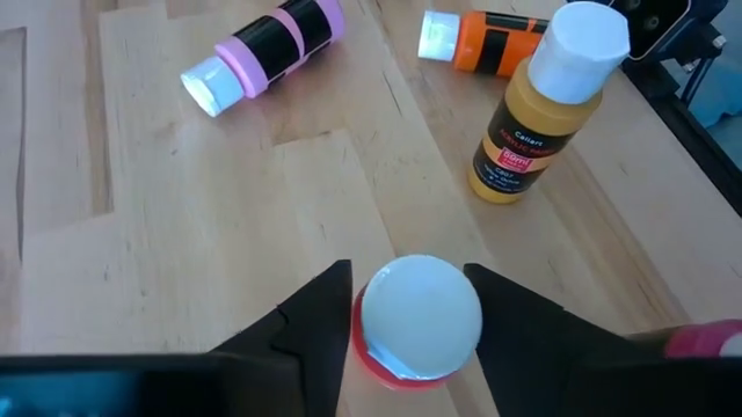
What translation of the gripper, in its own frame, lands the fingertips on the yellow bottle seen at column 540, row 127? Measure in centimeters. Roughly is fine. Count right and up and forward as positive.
[5, 4, 5]
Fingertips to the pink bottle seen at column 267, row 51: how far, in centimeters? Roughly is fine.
16
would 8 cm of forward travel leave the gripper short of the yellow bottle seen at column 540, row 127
No
